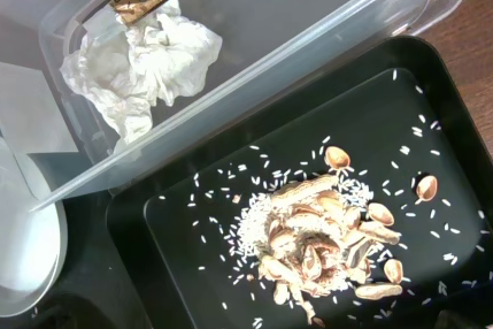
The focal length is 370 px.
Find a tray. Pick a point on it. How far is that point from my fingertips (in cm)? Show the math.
Where the fingertips would meet: pixel (250, 328), depth ≈ 9.5 cm
Tray: pixel (388, 93), depth ≈ 27.1 cm
Forward = object depth - fingertip depth = 27.1 - 9.5 = 17.6 cm
Right of the fingertips ≈ 10.0 cm
Down from the fingertips ≈ -10.6 cm
Distance = √(forward² + right² + down²) = √(17.6² + 10.0² + (-10.6)²) = 22.8 cm
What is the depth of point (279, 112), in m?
0.286
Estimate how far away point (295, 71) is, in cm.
23.7
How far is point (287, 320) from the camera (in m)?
0.308
